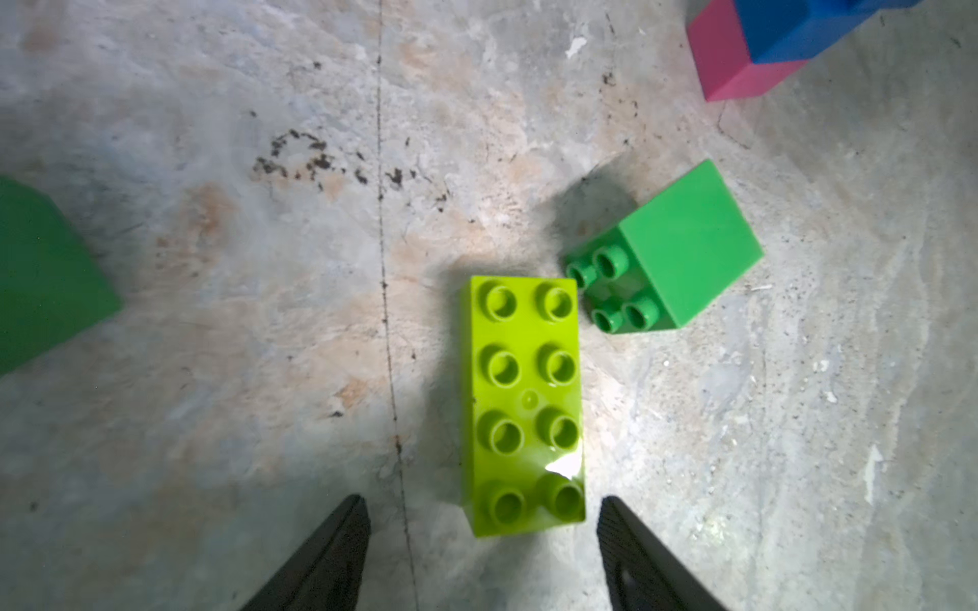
**Suppose the photo fades out column by column, beginning on the right. Is the green square brick near x=673, y=253 gone before the middle of the picture?
1) no
2) yes**
2) yes

**If you crop this photo from the top edge downward, is the green square brick near x=673, y=253 the last of the two to be cut away, compared with the lime oblong lego brick near x=523, y=405?
1) yes
2) no**
2) no

**If the green square brick near x=673, y=253 were moved halfway toward the lime oblong lego brick near x=523, y=405, would it then be left of the lime oblong lego brick near x=523, y=405 in the camera's view?
1) yes
2) no**
2) no

